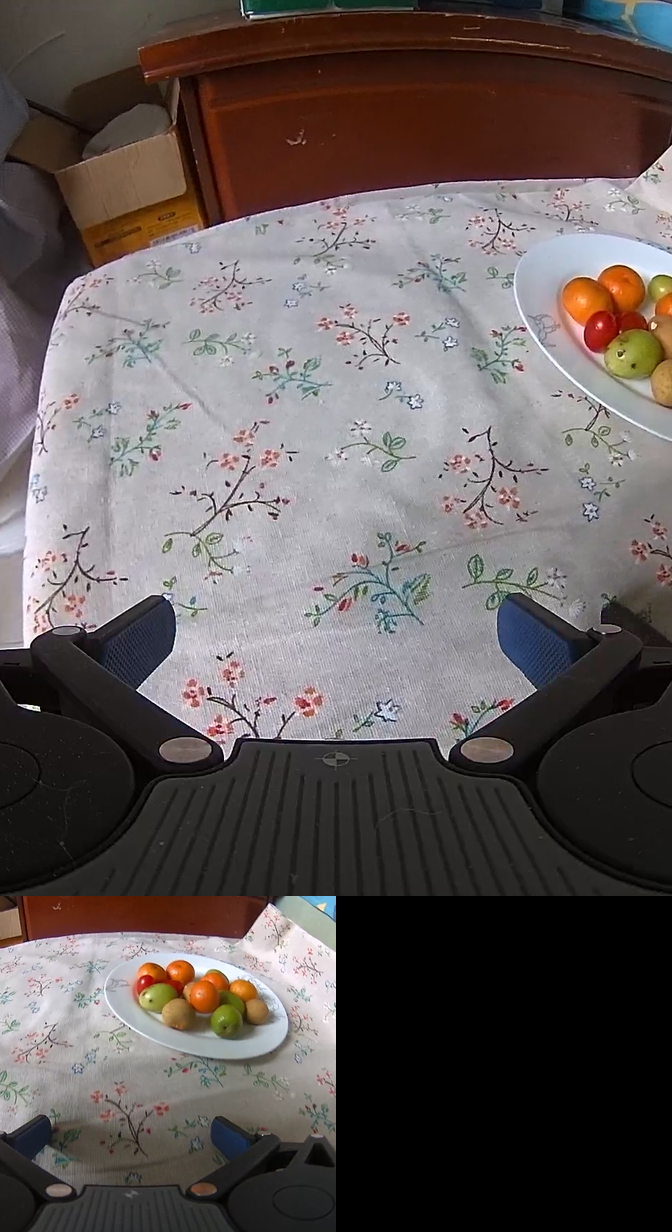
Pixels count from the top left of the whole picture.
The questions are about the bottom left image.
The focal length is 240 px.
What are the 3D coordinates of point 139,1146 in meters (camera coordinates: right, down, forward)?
(-0.016, 0.051, 0.145)

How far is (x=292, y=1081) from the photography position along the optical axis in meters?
0.203

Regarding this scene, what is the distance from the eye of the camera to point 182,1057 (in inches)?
7.90

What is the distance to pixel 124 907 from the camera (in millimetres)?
344

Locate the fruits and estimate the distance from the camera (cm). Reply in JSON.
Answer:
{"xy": [200, 997], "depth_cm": 21.1}

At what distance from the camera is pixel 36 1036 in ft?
0.664

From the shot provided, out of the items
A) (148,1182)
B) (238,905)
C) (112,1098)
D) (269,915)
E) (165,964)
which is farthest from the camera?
(238,905)

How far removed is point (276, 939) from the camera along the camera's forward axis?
360 millimetres

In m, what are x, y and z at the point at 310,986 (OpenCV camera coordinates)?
(0.218, -0.112, 0.310)

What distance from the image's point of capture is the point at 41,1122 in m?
0.118

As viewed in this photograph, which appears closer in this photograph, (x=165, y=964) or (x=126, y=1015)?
(x=126, y=1015)

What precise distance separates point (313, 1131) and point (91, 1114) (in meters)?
0.169

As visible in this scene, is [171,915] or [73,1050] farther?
[171,915]

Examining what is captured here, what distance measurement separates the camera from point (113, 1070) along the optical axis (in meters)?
0.186

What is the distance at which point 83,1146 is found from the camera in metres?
0.139

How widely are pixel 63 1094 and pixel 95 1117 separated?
0.100 feet

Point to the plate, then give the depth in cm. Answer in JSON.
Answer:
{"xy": [134, 1023], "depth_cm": 20.7}

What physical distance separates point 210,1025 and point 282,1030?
0.252ft

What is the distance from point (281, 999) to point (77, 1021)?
0.265m
